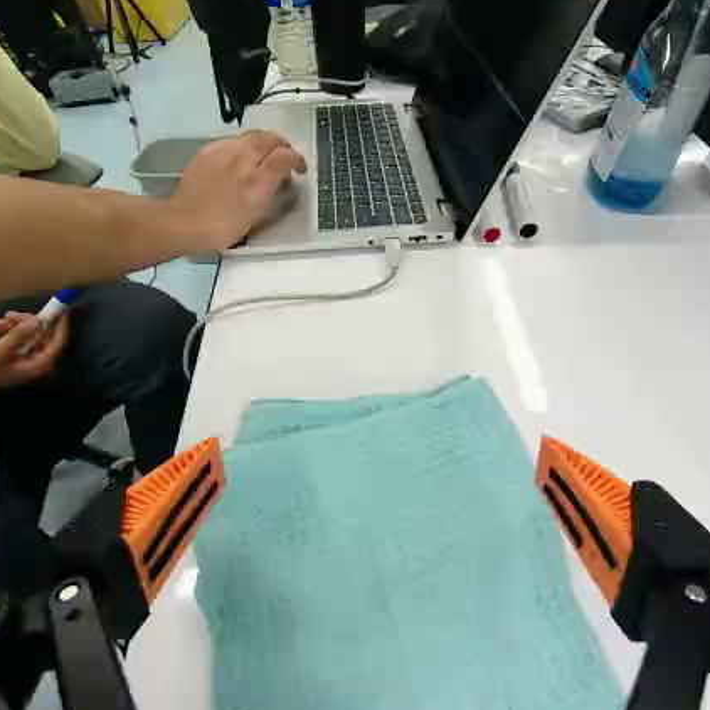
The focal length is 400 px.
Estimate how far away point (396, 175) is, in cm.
43.1
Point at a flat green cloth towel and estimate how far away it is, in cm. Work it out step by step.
Location: (384, 586)
Endpoints: (198, 600), (566, 558)
Size in the image = √((566 - 198)² + (600 - 558)²) = 370 px
Physical size ≈ 18.3 cm
Depth = focal length · physical size / size in the image = 400 · 18.3 / 370 = 19.8 cm
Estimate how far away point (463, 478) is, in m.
0.229
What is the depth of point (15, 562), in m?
0.449
